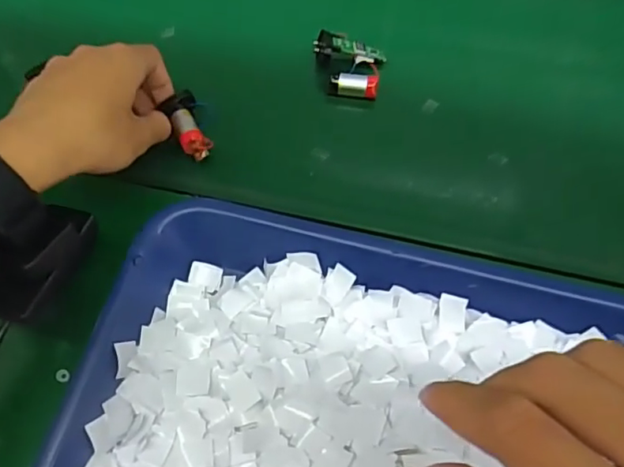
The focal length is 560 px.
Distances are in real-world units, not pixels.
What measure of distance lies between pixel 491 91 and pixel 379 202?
0.122 m

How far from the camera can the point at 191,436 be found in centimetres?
28.9

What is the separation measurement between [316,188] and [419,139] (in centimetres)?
8.5

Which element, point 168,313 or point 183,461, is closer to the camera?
point 183,461

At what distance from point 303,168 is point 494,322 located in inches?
6.46

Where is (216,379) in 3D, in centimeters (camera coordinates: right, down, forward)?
(-5.3, 8.0, 30.0)

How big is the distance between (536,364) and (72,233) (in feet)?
0.759

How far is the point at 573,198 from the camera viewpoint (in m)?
0.383

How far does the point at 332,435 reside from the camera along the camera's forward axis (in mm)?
286

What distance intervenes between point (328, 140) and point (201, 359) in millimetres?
187

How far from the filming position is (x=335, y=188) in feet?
1.284

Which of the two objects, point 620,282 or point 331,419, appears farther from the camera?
point 620,282

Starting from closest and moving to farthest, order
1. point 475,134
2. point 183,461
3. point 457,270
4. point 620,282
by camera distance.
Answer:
point 183,461
point 457,270
point 620,282
point 475,134

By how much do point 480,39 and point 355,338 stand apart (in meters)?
0.266

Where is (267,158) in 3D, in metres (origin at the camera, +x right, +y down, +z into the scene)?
(-0.032, -0.054, 0.400)

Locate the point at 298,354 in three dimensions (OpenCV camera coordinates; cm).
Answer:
(-0.8, 6.9, 31.1)

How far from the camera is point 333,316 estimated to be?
326mm

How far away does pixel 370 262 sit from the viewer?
1.079 ft

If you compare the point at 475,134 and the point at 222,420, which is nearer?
the point at 222,420

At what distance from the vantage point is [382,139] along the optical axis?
41.1 cm

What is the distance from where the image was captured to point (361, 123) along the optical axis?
0.417m

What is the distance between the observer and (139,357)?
0.998ft

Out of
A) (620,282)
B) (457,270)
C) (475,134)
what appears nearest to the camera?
(457,270)
